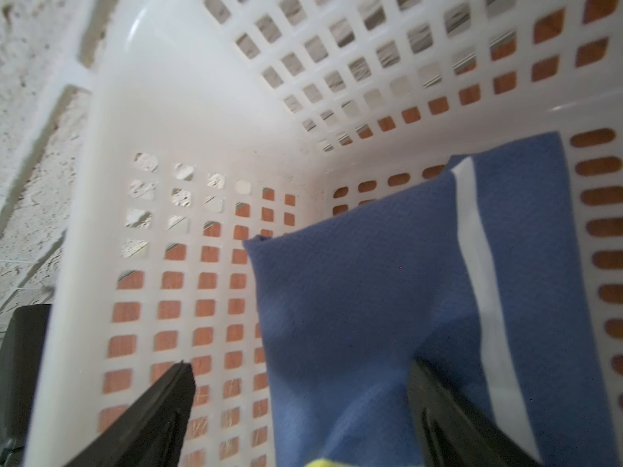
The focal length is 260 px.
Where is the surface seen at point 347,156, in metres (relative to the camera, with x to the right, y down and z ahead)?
(0.019, -0.037, 0.137)

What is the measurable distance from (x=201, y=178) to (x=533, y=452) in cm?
14.3

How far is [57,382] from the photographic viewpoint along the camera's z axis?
8.0cm

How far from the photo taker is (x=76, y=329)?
0.272 feet

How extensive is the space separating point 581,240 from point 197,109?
0.148 meters

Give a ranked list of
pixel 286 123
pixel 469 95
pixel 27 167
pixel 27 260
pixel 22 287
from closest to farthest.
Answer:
pixel 469 95
pixel 286 123
pixel 27 167
pixel 27 260
pixel 22 287

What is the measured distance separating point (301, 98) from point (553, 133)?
88 mm

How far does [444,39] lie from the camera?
85mm

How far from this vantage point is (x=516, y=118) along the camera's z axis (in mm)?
101

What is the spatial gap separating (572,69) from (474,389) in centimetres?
10.2

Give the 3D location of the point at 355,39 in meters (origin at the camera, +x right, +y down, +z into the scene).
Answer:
(0.015, -0.061, 0.088)

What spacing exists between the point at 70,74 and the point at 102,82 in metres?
0.067

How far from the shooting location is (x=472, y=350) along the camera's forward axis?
8.7cm

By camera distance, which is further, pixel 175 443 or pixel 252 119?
pixel 252 119

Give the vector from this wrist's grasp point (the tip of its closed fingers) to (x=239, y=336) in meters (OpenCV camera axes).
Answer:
(-0.031, -0.007, 0.023)

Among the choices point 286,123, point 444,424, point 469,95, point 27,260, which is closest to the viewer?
point 444,424

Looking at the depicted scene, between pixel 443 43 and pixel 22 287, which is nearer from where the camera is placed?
pixel 443 43

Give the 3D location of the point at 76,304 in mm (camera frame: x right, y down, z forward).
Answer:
(-77, 22, 84)

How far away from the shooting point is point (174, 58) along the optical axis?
96 mm

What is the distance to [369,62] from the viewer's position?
9.4cm

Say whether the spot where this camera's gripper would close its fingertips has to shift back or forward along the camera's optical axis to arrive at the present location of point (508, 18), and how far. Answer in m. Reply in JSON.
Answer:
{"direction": "back", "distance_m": 0.018}

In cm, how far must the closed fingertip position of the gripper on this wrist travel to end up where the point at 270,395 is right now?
2.7

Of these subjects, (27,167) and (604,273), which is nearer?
(604,273)

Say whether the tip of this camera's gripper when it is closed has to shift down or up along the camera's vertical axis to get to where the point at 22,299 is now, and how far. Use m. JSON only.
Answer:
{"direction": "down", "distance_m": 0.051}

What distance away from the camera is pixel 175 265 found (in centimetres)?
10.3

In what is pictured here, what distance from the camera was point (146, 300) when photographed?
0.313 feet
